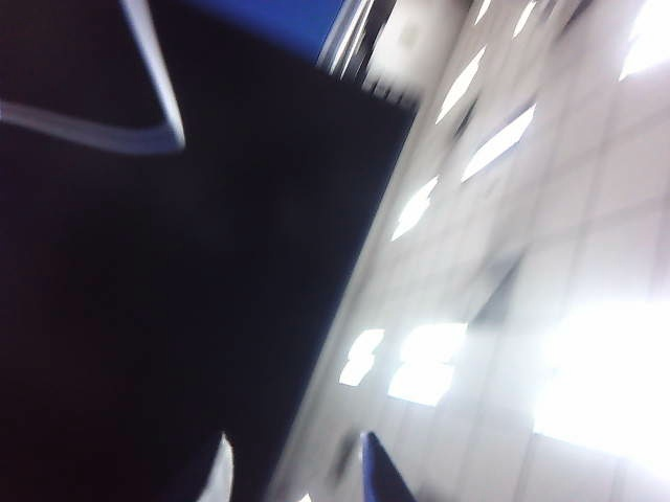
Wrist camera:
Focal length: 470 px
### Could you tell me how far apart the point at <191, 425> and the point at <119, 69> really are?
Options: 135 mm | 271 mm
271 mm

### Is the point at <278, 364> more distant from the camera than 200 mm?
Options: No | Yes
Yes

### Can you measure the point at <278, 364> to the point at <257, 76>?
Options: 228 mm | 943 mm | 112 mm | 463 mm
228 mm

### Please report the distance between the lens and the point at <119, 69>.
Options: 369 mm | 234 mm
369 mm

